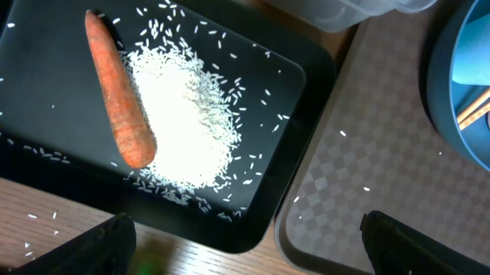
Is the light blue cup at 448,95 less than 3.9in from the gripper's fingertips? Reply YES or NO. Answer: NO
